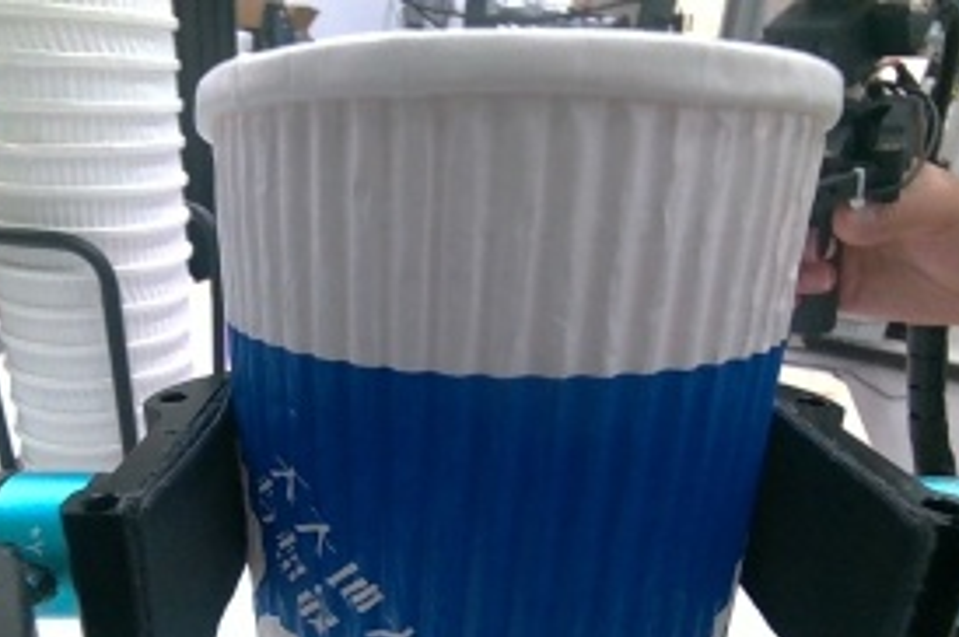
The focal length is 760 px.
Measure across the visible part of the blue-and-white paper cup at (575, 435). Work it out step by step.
Actual size ≈ 5.5 cm
Edge pixels: (243, 435), (764, 435)
Apparent size = 764 - 243 = 521 px
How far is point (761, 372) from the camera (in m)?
0.075
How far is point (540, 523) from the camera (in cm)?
6.9
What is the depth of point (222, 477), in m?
0.088
